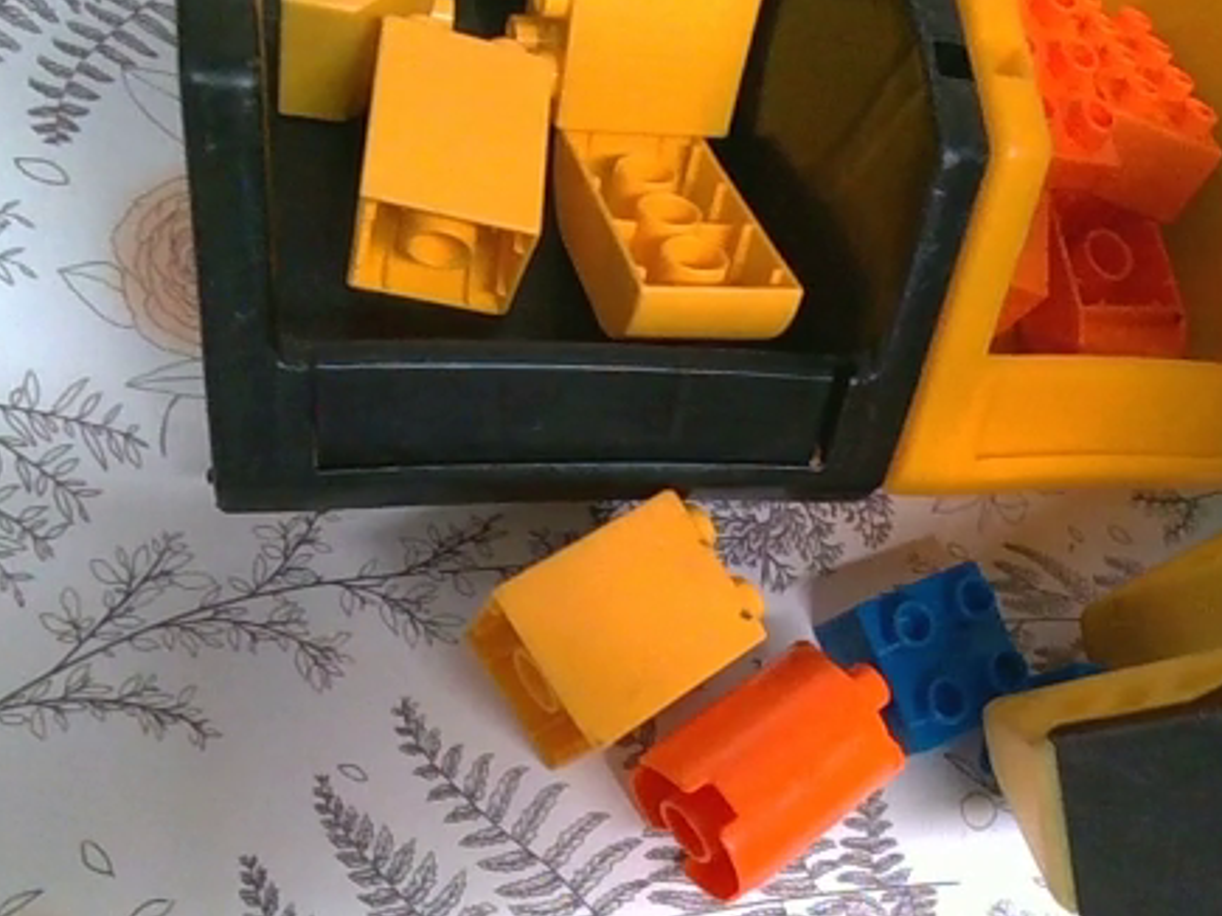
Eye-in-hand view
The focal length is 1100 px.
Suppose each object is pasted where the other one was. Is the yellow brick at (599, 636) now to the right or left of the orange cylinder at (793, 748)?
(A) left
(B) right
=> B
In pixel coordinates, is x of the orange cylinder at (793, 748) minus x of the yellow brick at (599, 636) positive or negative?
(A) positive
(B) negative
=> A
